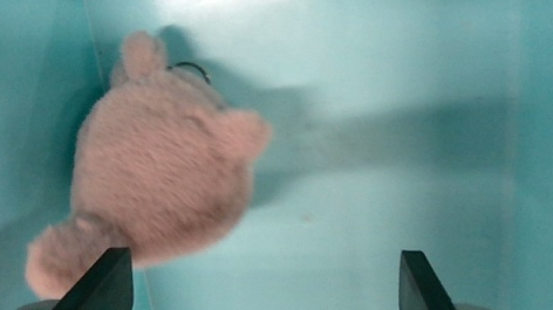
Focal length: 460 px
Input: lateral delta fingertips to the small pinkish-grey plush toy at x=157, y=170
[metres] Number only. Use signs: + is right.
Output: -0.045
